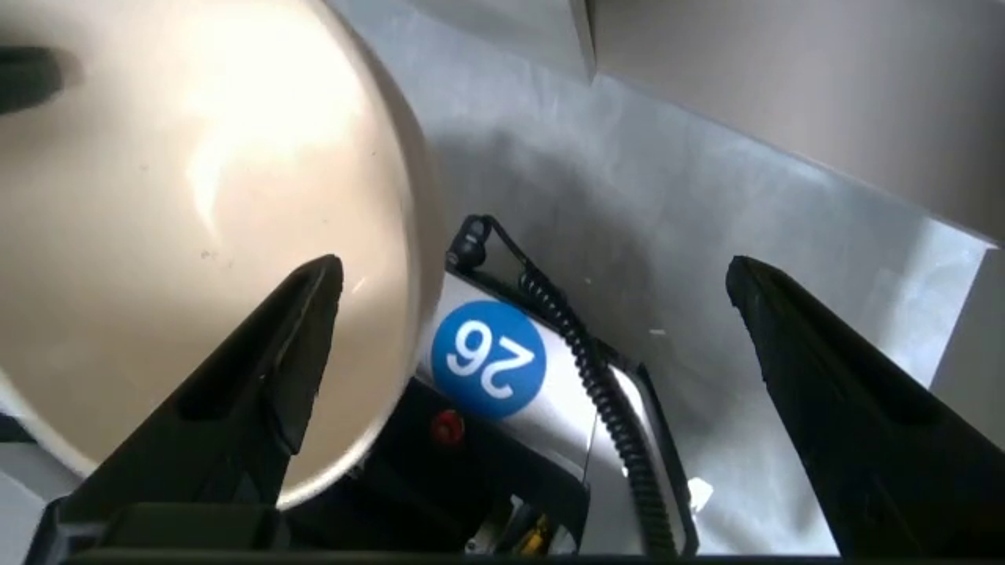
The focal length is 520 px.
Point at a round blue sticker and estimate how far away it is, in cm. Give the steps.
Pixel: (490, 363)
Opposite edges: (447, 317), (529, 399)
Span in the image = sqrt((529 - 447)^2 + (399 - 317)^2) = 116 px
Actual span: about 9.5 cm
Distance from the camera = focal length * actual span / span in the image = 520 * 9.5 / 116 = 42.6 cm
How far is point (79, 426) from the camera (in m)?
0.13
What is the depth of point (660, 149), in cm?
61.1
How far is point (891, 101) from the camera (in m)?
0.41
